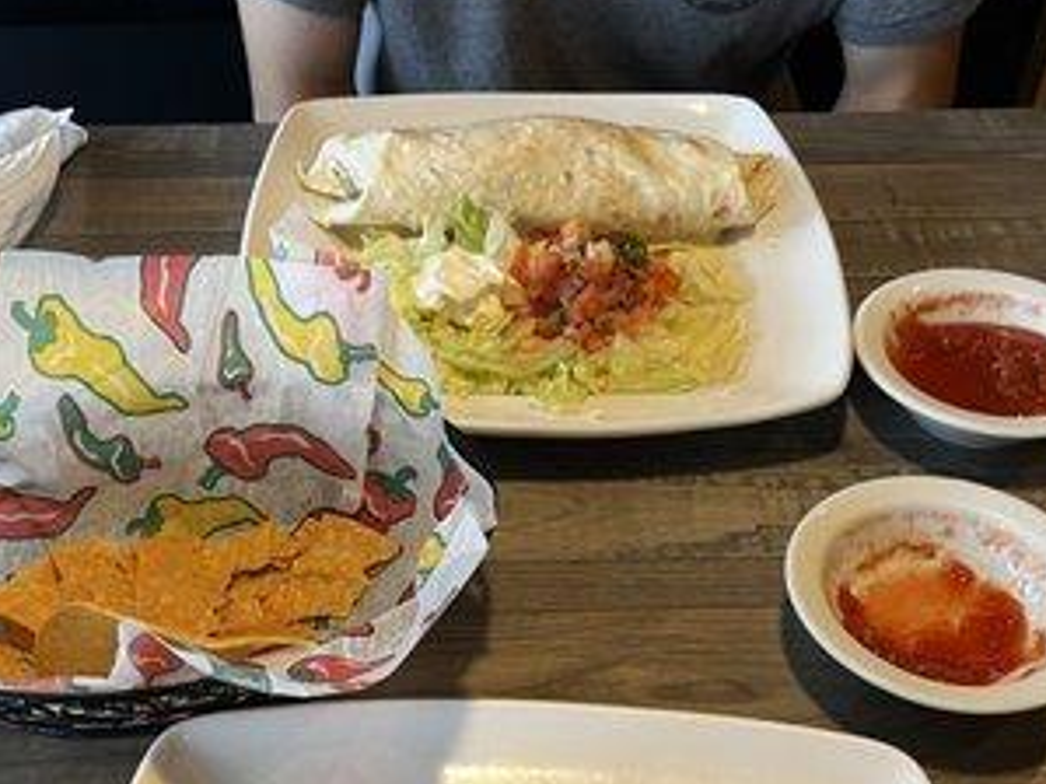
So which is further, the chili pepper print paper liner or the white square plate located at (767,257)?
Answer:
Between the chili pepper print paper liner and the white square plate located at (767,257), the more distant from the lens is the white square plate.
